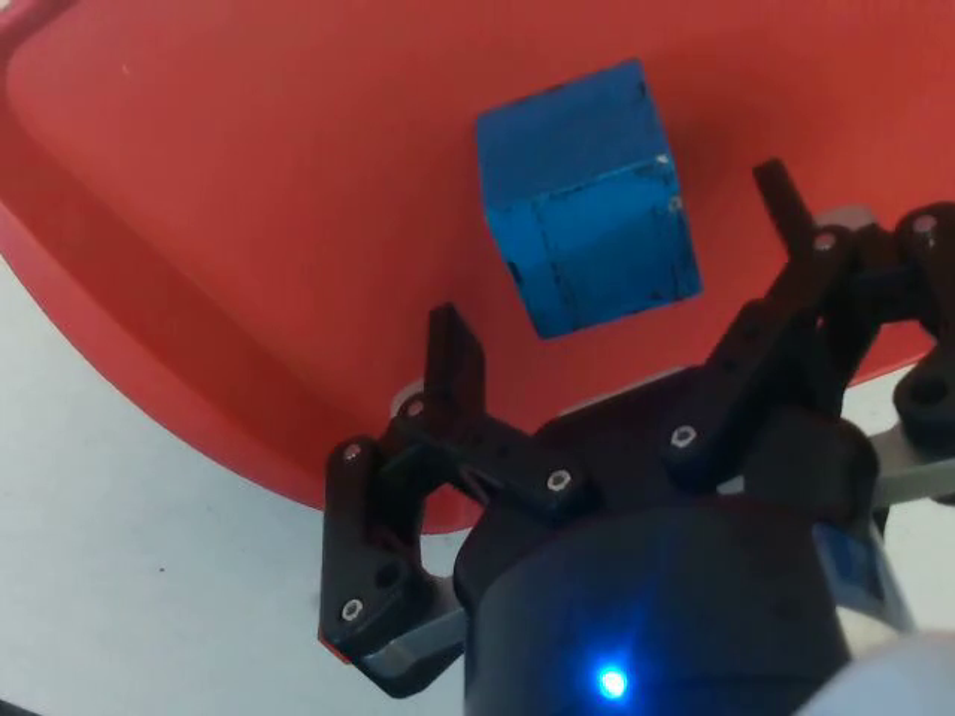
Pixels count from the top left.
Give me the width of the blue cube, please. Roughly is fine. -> 0.05 m.
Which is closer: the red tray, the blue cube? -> The blue cube.
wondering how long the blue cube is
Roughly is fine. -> 0.07 m.
